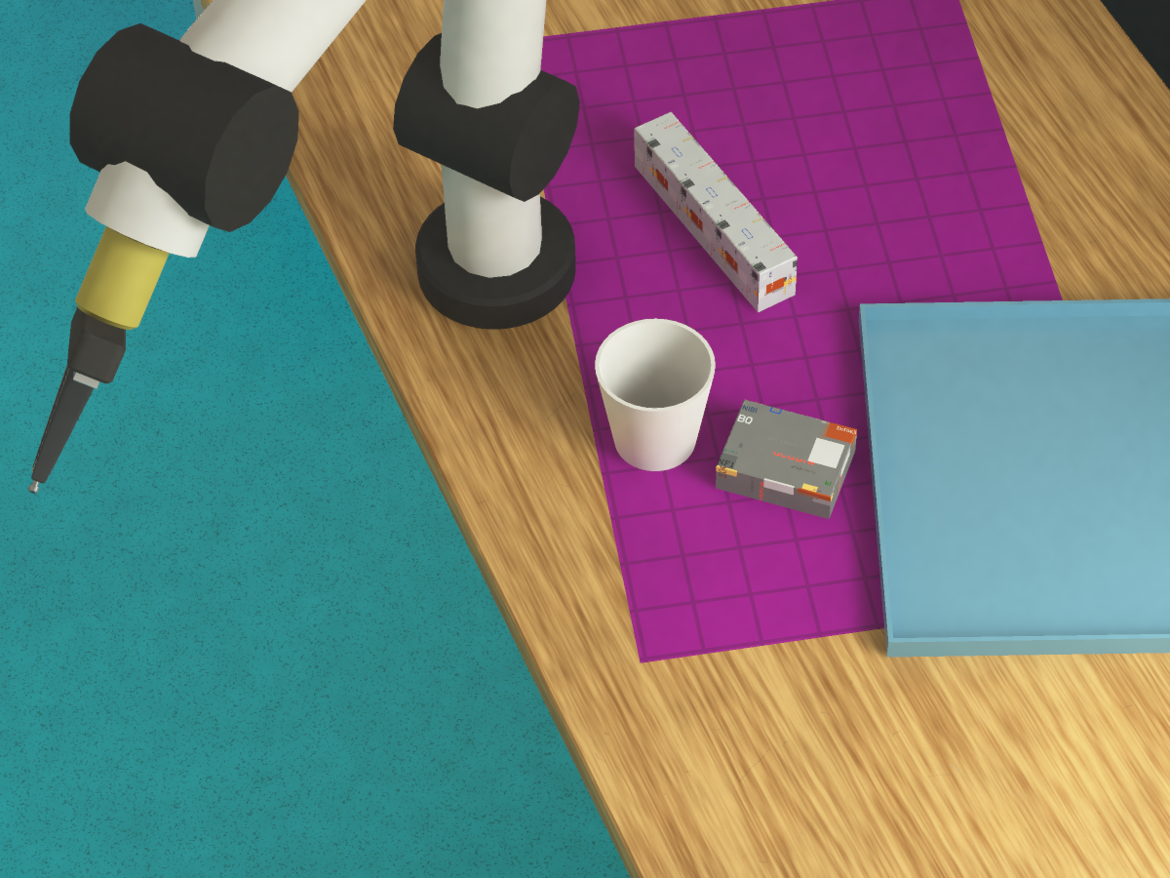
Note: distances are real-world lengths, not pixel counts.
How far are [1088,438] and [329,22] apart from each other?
694 millimetres

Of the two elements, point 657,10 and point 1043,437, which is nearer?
point 1043,437

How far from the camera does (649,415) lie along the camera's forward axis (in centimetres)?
206.7

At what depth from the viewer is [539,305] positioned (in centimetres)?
221.6

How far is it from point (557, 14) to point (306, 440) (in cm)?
91.5

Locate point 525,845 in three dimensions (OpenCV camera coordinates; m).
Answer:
(-0.060, 0.408, 2.907)

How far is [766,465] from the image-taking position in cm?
210.5

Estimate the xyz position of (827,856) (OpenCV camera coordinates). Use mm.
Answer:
(162, 279, 1936)

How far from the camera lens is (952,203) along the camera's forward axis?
2.299 m

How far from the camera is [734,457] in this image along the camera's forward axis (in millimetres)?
2111

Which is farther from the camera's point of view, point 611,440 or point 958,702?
point 611,440

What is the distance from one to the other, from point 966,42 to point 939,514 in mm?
495

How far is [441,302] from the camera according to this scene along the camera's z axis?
222.1cm

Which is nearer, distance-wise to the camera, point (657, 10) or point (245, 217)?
point (245, 217)

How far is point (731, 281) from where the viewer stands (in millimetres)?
2251

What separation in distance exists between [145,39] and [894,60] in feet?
2.773

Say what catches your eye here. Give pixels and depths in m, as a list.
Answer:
- box [715,212]: 2.236 m

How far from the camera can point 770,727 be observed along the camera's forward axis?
2.000 m
